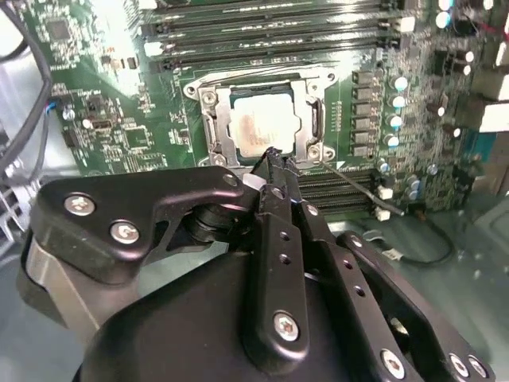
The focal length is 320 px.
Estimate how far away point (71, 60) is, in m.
0.201
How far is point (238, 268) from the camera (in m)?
0.081
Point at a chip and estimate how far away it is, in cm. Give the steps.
Location: (57, 28)
Opposite edges: (47, 32), (69, 28)
Size in the image = √((69 − 47)² + (32 − 28)²) = 22 px
Real size ≈ 1.3 cm
Distance from the camera = focal length × real size ÷ size in the image = 320 × 1.3 ÷ 22 = 18.9 cm
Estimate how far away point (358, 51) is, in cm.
20.1
